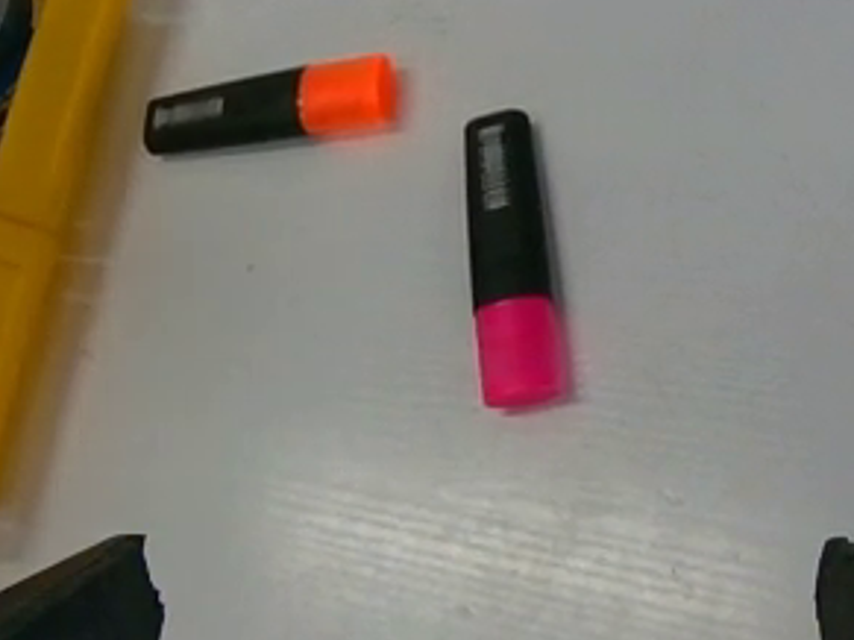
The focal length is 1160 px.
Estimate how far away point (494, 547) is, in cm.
37.4
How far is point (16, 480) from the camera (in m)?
0.443
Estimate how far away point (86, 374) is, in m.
0.444
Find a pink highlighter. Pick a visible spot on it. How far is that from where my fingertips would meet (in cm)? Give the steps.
Where the fingertips would meet: pixel (482, 568), depth ~ 14.9 cm
Pink highlighter: pixel (512, 268), depth ~ 37.9 cm
Ahead = object depth - fingertip depth = 37.9 - 14.9 = 23.0 cm
Right of the fingertips ~ 0.1 cm
Down from the fingertips ~ -6.9 cm
Distance = sqrt(ahead**2 + right**2 + down**2) = sqrt(23.0**2 + 0.1**2 + (-6.9)**2) = 24.0 cm
